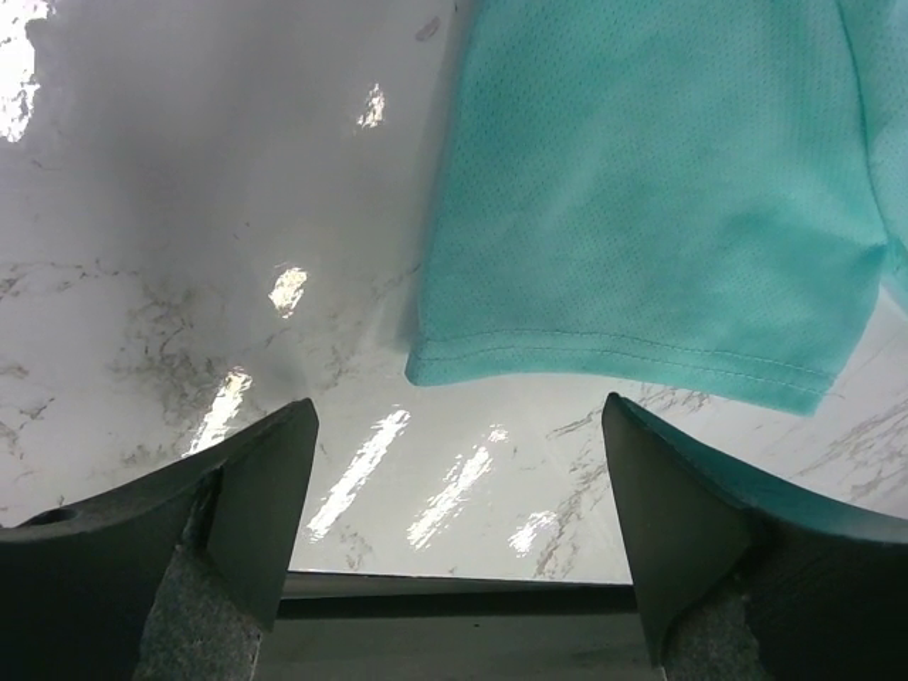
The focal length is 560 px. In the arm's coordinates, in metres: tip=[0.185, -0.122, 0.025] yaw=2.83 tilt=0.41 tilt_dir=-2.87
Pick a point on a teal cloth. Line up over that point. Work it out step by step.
Teal cloth: at (673, 202)
Spot straight below the gripper: (436, 372)
Error right in the picture ≈ 0.071 m
Error up in the picture ≈ 0.042 m
Picture right, in the arm's axes = (cos(yaw), sin(yaw)) = (cos(2.83), sin(2.83)) = (-0.952, 0.307)
Picture up, in the arm's axes = (-sin(yaw), cos(yaw)) = (-0.307, -0.952)
Move = error right × picture right + error up × picture up = 0.071 × (-0.952, 0.307) + 0.042 × (-0.307, -0.952) = (-0.080, -0.018) m
New position = tip + move = (0.185, -0.122) + (-0.080, -0.018) = (0.105, -0.140) m
Distance to move = √((-0.080)² + (-0.018)²) = 0.082 m
Lined up before the move (within 0.02 m)? 0.082 ≥ 0.02, so no
